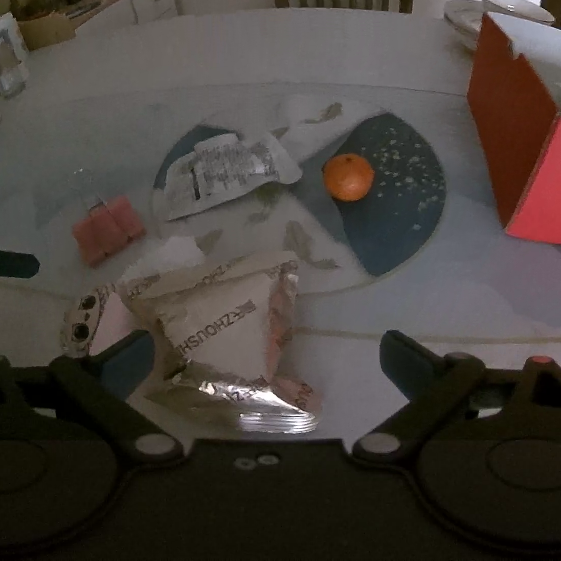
What is the depth value of the white printed food packet at (224,167)? -> 29.7 centimetres
How broad is the orange? -> 3.8 centimetres
Report the longest visible dimension of the white printed food packet at (224,167). -> 10.8 centimetres
